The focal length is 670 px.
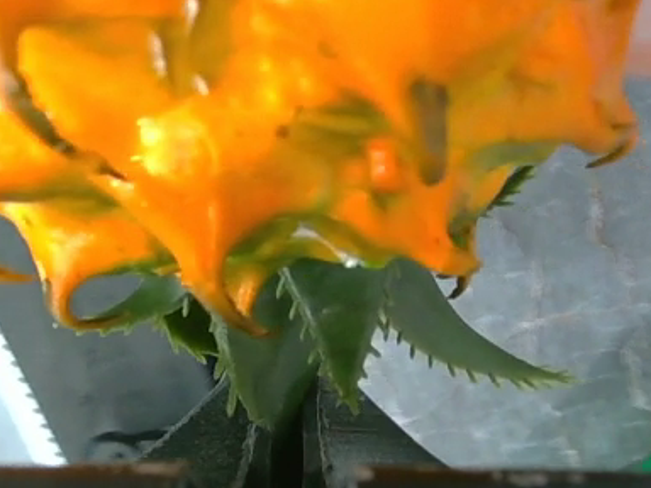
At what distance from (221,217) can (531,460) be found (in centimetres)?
29.8

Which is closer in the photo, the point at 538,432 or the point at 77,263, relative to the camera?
the point at 77,263

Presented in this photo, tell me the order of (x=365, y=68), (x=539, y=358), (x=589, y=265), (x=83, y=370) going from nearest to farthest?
(x=365, y=68) → (x=589, y=265) → (x=539, y=358) → (x=83, y=370)

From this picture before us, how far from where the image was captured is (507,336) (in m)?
0.292

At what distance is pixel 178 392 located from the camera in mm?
343

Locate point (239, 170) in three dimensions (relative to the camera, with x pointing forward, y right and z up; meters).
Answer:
(0.061, -0.008, 0.007)

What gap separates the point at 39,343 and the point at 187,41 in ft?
1.083

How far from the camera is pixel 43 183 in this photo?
2.44 inches

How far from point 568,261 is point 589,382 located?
0.060 metres

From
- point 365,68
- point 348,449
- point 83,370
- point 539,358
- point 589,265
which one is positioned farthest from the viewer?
point 83,370

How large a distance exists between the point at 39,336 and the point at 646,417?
11.77 inches

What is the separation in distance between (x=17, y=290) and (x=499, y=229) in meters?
0.239

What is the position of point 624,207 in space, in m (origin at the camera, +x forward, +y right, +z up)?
(0.257, 0.114, 0.014)

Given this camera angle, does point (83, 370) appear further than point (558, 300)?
Yes

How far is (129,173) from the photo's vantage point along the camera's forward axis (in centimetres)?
6.1

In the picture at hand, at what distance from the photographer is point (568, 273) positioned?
0.898 feet

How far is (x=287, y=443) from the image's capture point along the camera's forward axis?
3.62 inches

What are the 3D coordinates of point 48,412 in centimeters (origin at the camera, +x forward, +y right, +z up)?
(37.1, -15.8, -9.6)

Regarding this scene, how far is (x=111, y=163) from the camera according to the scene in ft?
0.198

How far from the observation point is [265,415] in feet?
0.302

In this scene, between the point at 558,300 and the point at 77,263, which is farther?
the point at 558,300

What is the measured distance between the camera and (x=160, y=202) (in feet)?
0.202

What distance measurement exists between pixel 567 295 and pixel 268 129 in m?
0.244
